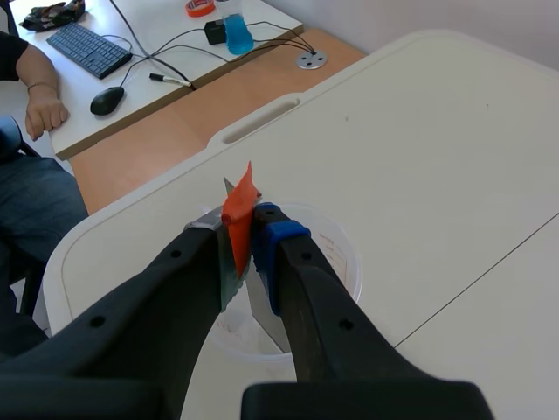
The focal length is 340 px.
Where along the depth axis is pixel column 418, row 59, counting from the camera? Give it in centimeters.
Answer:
roughly 40.5 centimeters
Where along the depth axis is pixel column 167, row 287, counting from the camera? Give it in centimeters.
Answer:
roughly 7.8 centimeters
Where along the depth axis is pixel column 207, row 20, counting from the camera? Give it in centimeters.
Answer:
roughly 101.2 centimeters
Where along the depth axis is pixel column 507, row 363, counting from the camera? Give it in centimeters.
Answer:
roughly 21.6 centimeters
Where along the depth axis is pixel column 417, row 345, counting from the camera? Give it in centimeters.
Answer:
roughly 23.2 centimeters
